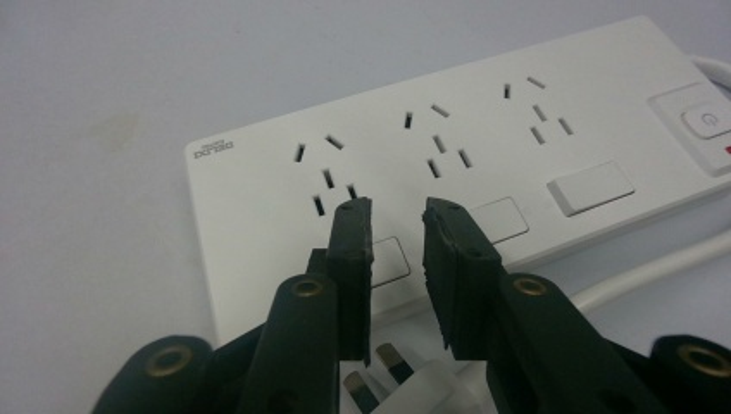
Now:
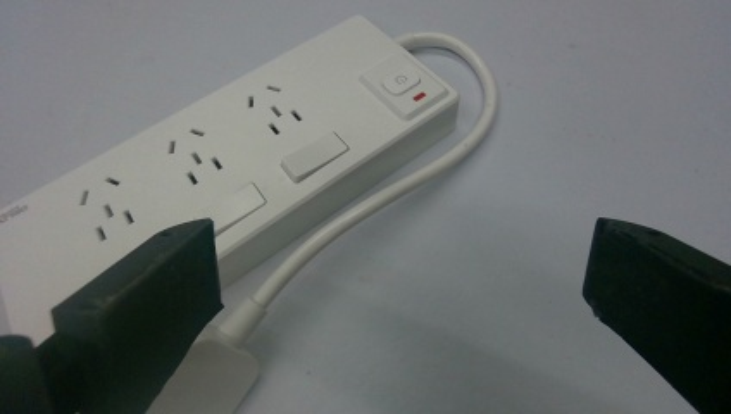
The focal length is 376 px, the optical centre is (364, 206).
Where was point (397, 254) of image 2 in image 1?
[647, 334]
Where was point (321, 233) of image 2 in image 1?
[598, 294]
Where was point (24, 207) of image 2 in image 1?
[230, 144]
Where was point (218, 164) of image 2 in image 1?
[466, 160]
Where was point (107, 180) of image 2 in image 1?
[328, 138]
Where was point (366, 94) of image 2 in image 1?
[656, 124]
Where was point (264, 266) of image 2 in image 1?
hidden
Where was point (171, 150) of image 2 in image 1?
[407, 125]
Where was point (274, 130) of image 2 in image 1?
[538, 137]
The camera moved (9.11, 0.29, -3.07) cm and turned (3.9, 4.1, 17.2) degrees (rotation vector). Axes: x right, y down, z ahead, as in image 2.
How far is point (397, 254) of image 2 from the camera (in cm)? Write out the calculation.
In image 1: (647, 334)
Lens distortion: small
With the camera's turn undone = (647, 334) rotated by (-3.9, -4.1, -17.2) degrees = (639, 272)
Disparity in x = 639 - 397 = 242 px
Pixels from centre = 639 - 364 = 275 px
Depth = (focal length · move right - pixels from centre · move ahead) / disparity = (376 · 9.11 - 275 · (-3.07)) / 242 = (3425.36 - (-844.25)) / 242 = 4269.61 / 242 = 17.6 cm
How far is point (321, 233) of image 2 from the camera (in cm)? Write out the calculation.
In image 1: (598, 294)
Lens distortion: small
With the camera's turn undone = (598, 294) rotated by (-3.9, -4.1, -17.2) degrees = (583, 249)
Disparity in x = 583 - 321 = 262 px
Pixels from centre = 583 - 364 = 219 px
Depth = (focal length · move right - pixels from centre · move ahead) / disparity = (376 · 9.11 - 219 · (-3.07)) / 262 = (3425.36 - (-672.33)) / 262 = 4097.69 / 262 = 15.6 cm
